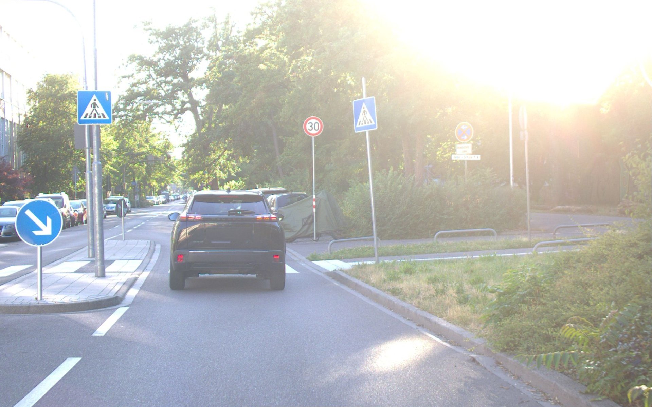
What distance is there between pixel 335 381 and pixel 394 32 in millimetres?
26119

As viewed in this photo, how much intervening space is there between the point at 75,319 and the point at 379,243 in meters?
15.5

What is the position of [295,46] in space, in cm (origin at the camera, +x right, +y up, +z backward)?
(-103, 564, -4310)

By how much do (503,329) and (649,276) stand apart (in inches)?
51.2

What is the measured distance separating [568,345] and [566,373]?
26cm

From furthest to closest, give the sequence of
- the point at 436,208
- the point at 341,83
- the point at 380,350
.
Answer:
the point at 341,83 > the point at 436,208 > the point at 380,350

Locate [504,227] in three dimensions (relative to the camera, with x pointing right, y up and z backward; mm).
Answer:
(5346, -830, -34370)

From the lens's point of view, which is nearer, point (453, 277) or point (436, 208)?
point (453, 277)

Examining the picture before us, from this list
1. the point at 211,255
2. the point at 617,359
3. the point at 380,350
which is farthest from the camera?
the point at 211,255

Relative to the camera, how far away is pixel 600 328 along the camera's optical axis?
808 cm

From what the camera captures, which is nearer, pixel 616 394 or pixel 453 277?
pixel 616 394

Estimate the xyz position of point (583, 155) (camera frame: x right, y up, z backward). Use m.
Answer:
(14.51, 2.41, -65.05)

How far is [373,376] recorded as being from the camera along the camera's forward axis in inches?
361

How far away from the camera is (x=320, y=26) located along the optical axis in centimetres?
3582

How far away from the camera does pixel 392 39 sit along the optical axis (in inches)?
1345

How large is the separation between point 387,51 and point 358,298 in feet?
63.9

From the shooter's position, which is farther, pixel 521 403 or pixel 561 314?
pixel 561 314

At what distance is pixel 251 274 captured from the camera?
1779 cm

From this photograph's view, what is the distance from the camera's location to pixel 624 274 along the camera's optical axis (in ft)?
36.7

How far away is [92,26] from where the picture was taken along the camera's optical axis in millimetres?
27341

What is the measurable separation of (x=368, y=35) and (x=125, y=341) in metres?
23.4

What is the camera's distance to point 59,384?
8.78m

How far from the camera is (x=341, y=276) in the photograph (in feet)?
67.4
